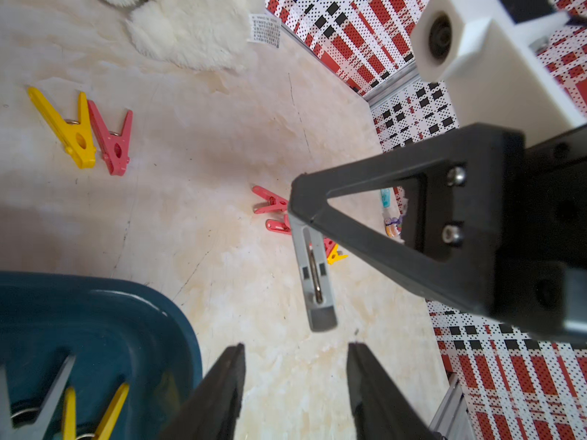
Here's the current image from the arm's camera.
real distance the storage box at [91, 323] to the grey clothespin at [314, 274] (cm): 14.7
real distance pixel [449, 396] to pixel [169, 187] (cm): 65.0
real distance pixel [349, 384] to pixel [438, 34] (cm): 15.4
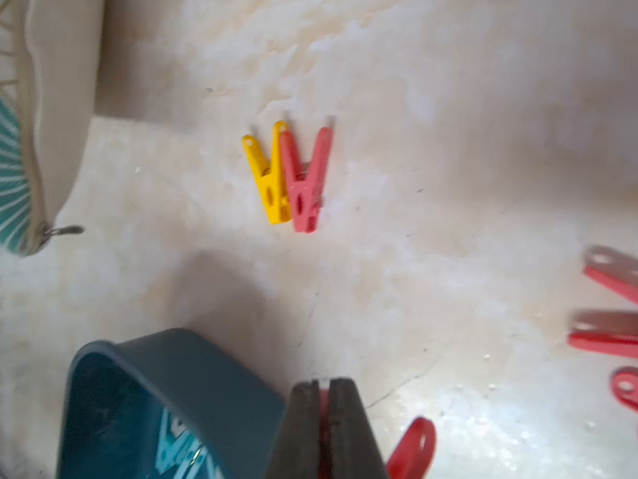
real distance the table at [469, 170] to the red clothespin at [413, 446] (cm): 11.8
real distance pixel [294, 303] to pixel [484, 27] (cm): 16.9
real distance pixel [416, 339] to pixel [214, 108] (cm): 18.6
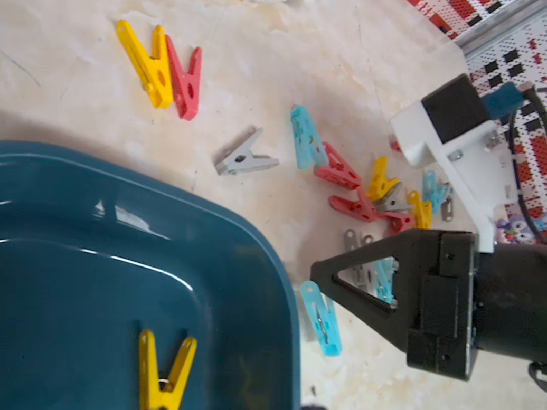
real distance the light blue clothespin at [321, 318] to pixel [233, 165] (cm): 12.3
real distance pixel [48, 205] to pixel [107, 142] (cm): 6.7
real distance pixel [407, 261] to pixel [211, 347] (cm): 11.9
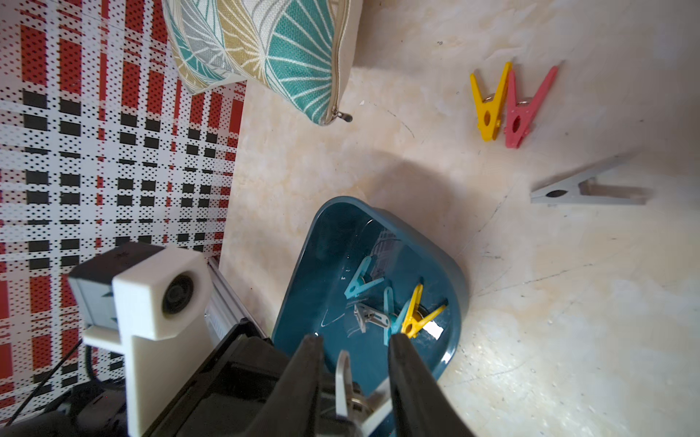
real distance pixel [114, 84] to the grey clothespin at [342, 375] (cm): 54.7
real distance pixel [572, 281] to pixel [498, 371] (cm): 8.9
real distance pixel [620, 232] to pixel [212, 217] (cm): 66.1
